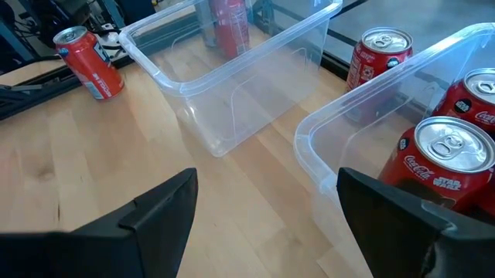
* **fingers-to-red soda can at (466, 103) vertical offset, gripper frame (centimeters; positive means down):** -0.7
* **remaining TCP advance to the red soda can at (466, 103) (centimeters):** 12.9
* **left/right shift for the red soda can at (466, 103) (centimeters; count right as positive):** 19.1
